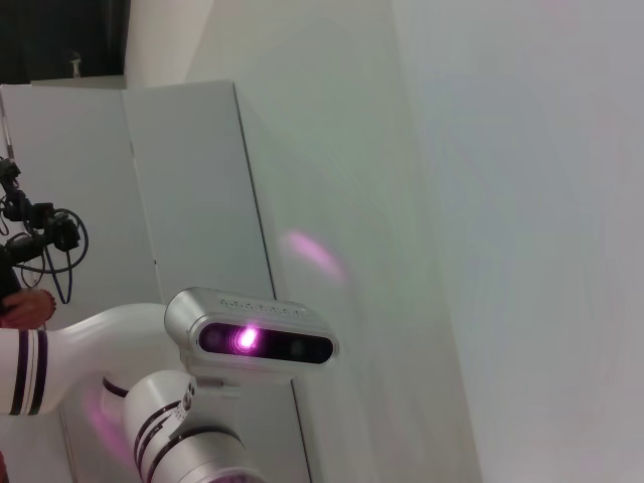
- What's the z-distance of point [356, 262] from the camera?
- 133.0 cm
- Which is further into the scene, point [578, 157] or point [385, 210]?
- point [385, 210]
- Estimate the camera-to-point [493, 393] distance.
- 73.2 cm
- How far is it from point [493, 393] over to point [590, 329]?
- 19.8 cm
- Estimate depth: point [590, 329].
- 56.8 cm
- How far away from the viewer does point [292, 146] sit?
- 154.1 cm
